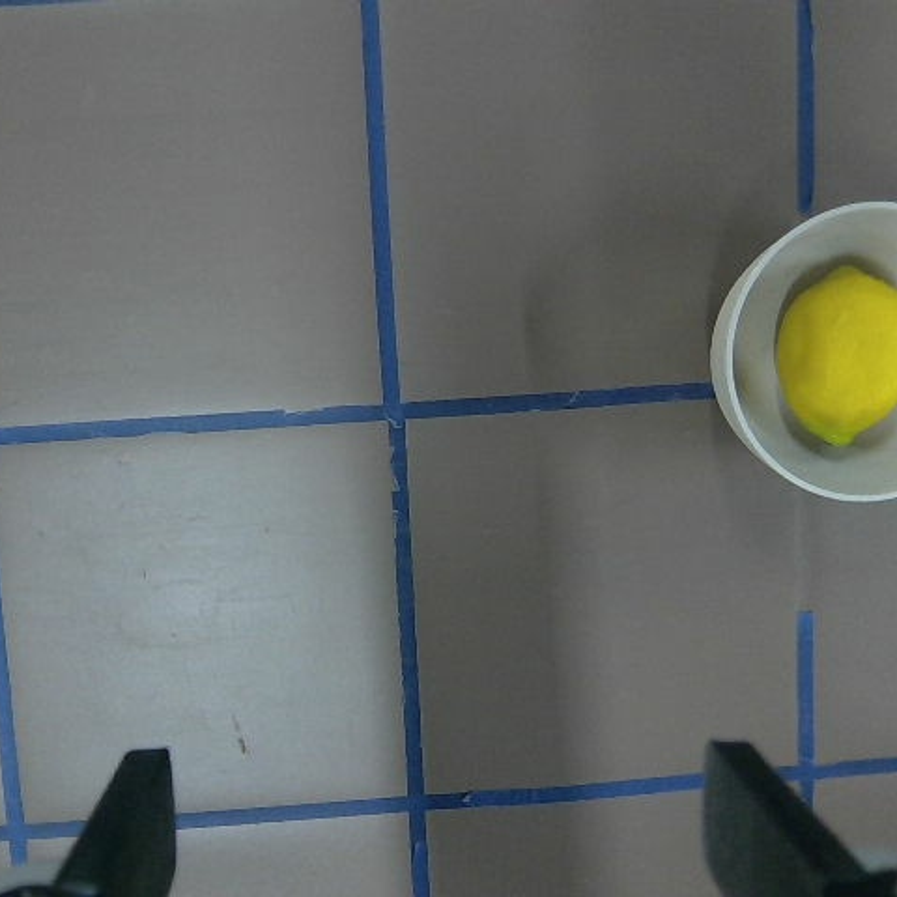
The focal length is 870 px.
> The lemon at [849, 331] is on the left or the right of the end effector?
I'm going with right.
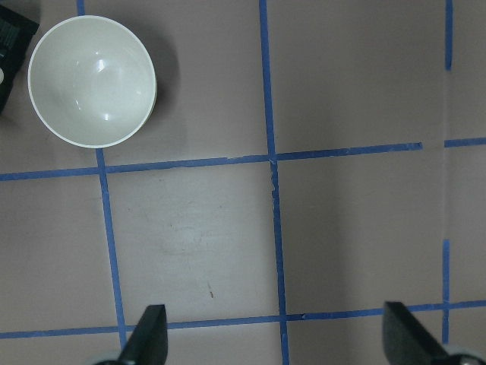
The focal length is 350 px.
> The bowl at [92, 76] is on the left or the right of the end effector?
I'm going with left.
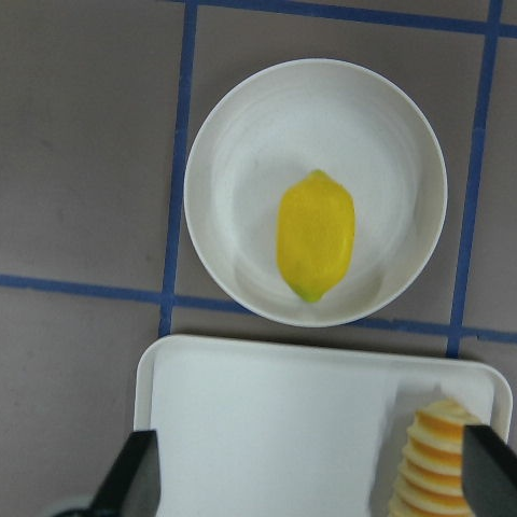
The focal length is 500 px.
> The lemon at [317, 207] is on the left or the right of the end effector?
I'm going with right.
